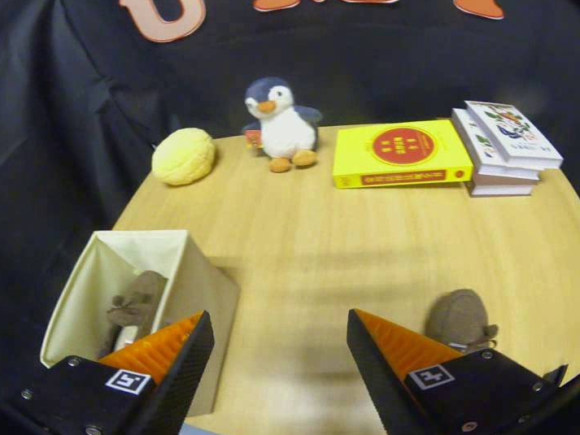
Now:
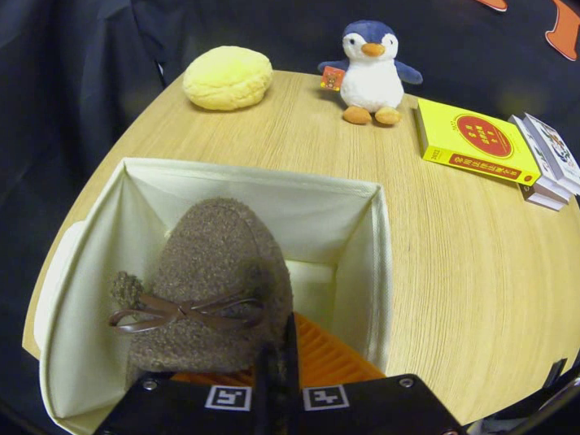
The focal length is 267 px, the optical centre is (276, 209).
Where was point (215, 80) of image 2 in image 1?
[168, 164]
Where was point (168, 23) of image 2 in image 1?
[149, 110]
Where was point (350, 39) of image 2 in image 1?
[248, 103]
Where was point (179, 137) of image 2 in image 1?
[156, 210]
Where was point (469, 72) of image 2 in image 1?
[395, 83]
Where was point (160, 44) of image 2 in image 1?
[146, 127]
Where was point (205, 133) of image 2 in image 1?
[172, 205]
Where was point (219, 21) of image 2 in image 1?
[186, 98]
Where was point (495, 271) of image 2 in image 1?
[415, 283]
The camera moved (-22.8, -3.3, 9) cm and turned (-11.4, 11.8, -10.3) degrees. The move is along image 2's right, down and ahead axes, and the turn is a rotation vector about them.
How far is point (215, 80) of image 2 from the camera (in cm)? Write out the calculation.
In image 1: (168, 164)
Lens distortion: too large to triangulate
Depth by eye ≈ 39.3 cm
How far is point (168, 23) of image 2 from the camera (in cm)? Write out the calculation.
In image 1: (149, 110)
Lens distortion: too large to triangulate
Depth by eye ≈ 60.8 cm
